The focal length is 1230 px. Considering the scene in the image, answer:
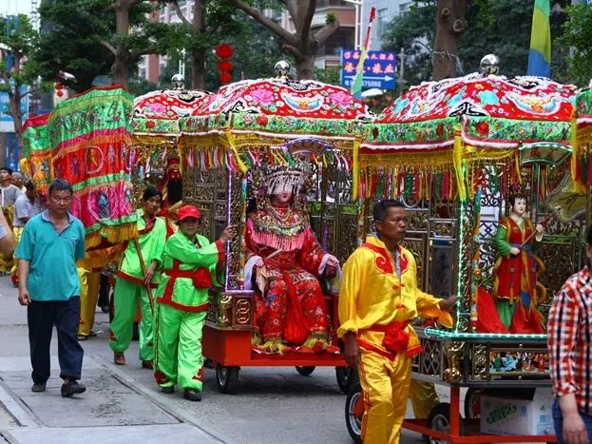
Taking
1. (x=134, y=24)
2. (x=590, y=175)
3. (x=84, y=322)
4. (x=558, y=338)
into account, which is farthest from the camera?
(x=134, y=24)

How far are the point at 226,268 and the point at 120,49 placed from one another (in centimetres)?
1617

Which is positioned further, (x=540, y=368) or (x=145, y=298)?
(x=145, y=298)

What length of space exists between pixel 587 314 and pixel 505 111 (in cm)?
322

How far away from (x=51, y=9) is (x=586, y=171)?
24874 millimetres

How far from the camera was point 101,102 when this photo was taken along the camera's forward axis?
11.3 meters

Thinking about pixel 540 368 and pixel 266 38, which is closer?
pixel 540 368

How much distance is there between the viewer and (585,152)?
695cm

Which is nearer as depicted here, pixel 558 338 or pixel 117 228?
pixel 558 338

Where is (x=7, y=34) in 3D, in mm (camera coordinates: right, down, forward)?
(-9891, -6410, 42077)

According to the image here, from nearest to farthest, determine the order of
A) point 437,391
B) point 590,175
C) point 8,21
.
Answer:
point 590,175, point 437,391, point 8,21

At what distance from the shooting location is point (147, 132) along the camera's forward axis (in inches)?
585

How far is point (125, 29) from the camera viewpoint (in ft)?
85.3

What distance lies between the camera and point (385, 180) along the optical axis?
9.24 m

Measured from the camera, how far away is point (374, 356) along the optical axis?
7.32 metres

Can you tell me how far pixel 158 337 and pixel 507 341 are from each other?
11.1 feet

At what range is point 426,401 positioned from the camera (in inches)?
332

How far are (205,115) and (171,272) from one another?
1592 mm

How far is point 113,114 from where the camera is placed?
11.3m

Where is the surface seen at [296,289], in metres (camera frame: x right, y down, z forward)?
(0.01, 0.58, 10.61)

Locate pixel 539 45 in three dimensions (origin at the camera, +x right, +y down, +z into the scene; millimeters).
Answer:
(2212, -1607, 11214)

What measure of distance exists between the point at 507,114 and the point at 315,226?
402cm

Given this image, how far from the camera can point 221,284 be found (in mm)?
10620
